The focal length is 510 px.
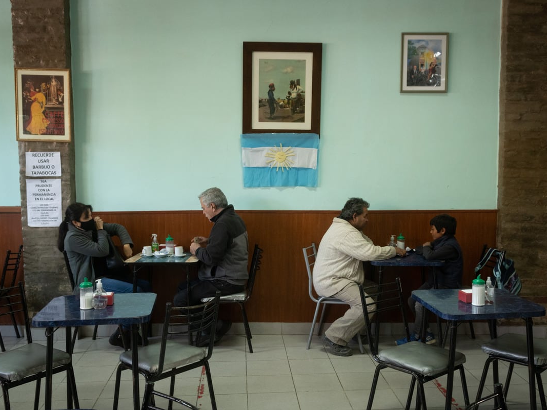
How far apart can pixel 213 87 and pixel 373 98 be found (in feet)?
5.09

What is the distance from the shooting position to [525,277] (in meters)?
4.81

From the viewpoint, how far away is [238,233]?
4.48m

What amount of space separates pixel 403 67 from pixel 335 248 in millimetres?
1906

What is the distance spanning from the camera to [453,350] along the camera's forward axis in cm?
284

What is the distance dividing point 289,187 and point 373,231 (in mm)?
928

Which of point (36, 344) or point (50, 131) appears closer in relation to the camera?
point (36, 344)

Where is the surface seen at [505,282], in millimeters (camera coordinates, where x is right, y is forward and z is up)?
(2022, 4371, -678)

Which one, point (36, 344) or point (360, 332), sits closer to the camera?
point (36, 344)

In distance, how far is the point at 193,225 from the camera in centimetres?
492

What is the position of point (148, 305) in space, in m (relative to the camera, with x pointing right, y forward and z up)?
(-0.75, 3.06, -0.60)

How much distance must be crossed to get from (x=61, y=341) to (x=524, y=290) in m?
4.43

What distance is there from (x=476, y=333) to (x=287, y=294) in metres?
1.88

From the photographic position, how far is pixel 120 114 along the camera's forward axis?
4.85m

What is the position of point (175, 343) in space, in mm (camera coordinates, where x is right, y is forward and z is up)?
(-610, 3166, -864)

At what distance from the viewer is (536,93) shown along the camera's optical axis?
4693 mm

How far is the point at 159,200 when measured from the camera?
16.2ft

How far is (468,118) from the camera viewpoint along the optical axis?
192 inches

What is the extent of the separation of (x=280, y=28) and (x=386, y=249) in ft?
7.53

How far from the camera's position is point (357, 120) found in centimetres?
489
